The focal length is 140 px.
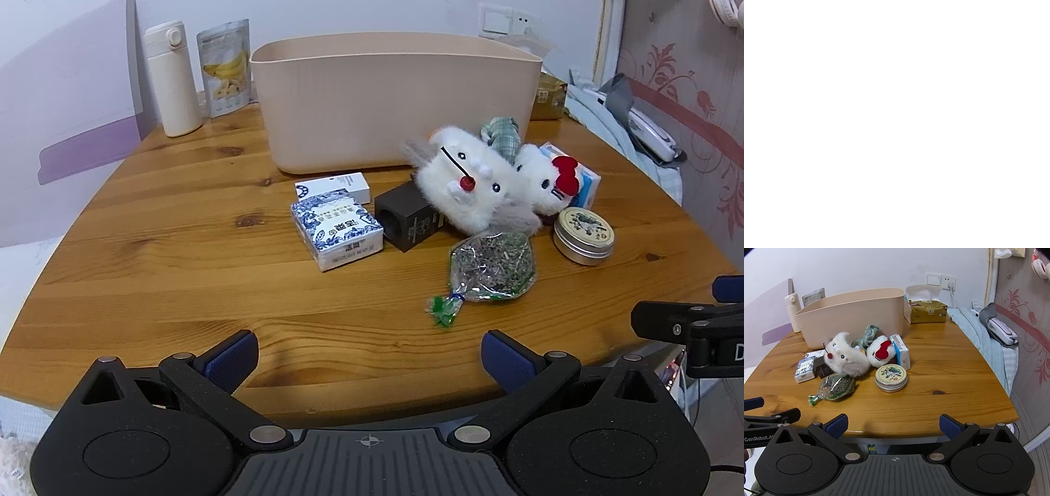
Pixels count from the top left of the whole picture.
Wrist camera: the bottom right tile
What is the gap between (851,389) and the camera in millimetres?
230

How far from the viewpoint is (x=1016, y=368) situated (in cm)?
48.2

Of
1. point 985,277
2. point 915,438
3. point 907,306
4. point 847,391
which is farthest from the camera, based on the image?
point 985,277

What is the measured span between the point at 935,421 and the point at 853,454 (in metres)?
0.157

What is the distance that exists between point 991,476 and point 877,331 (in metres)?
0.294

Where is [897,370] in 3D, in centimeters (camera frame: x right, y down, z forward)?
(0.4, -2.1, 24.6)

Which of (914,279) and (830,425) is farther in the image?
(914,279)

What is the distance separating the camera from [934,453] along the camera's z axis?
6.1 centimetres

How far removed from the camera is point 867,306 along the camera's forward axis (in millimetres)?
270

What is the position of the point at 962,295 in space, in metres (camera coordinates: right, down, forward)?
(0.396, -0.513, 0.663)

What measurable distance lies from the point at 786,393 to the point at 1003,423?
1.384 feet

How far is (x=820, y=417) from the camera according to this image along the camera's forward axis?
202 mm

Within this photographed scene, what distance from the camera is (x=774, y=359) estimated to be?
1.166 feet

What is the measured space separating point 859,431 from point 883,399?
2.54 inches

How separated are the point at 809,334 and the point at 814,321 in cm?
4.4

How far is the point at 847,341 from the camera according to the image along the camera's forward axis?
24.6cm

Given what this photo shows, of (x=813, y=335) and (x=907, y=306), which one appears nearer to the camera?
(x=813, y=335)

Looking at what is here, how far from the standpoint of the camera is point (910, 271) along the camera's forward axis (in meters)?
0.581

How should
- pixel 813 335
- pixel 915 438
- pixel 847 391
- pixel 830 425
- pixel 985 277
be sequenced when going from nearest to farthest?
pixel 830 425
pixel 915 438
pixel 847 391
pixel 813 335
pixel 985 277

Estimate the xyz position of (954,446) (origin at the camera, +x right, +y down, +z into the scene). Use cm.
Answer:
(3.1, 3.4, 6.5)

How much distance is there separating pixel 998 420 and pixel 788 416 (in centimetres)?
30.5

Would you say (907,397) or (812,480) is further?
(907,397)

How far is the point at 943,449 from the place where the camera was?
6.3cm
